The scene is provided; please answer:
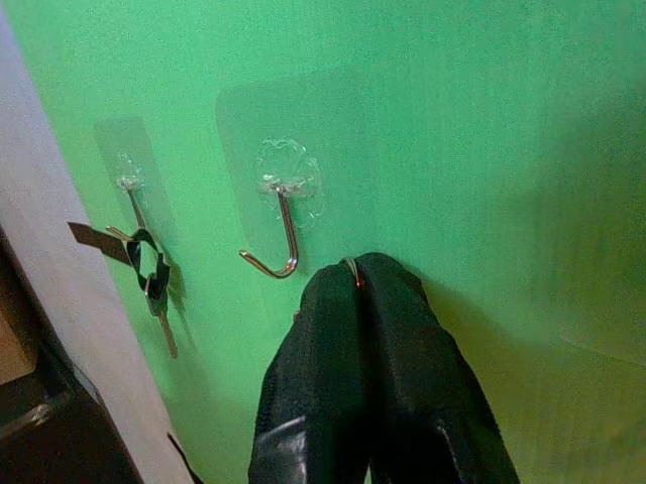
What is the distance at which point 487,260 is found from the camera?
8.1cm

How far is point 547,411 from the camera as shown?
0.282ft

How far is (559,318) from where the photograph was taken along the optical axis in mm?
77

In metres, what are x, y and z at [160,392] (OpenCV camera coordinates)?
(-0.122, 0.120, 0.308)

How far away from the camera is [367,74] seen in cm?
8.3

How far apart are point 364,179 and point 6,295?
0.724 m

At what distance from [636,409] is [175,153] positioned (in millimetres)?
149

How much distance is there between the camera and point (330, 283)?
0.091m

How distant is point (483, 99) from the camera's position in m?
0.070

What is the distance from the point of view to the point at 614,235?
0.214 feet

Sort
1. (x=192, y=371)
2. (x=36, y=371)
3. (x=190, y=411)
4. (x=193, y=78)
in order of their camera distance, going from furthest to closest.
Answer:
1. (x=36, y=371)
2. (x=190, y=411)
3. (x=192, y=371)
4. (x=193, y=78)

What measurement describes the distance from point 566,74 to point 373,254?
5.4cm

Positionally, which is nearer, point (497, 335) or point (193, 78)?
point (497, 335)

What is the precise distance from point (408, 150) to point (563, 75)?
0.100ft

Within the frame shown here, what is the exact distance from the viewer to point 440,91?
7.5 cm

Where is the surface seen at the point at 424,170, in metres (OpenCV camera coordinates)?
(0.021, -0.013, 0.083)

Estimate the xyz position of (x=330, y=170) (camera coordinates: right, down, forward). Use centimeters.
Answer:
(0.2, -1.6, 10.1)

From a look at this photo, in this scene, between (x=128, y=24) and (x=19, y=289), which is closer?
(x=128, y=24)

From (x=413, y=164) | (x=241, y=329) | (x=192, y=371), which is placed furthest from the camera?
(x=192, y=371)

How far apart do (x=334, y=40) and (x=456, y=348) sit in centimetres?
6.7

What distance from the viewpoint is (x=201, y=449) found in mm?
291

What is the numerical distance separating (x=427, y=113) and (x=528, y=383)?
0.062 m

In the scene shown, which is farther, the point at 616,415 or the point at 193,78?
the point at 193,78
